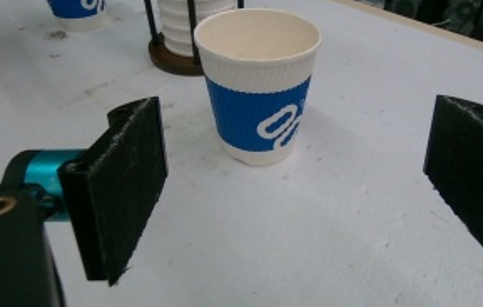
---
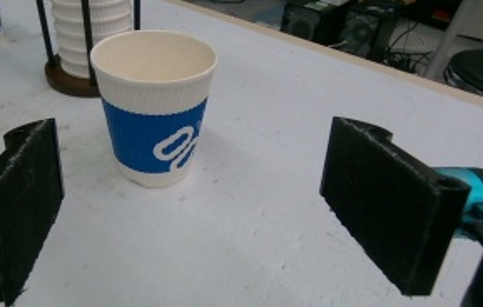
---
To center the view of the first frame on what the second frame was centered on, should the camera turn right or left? Right
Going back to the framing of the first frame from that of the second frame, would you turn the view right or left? Left
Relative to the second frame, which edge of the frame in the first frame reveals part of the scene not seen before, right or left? Left
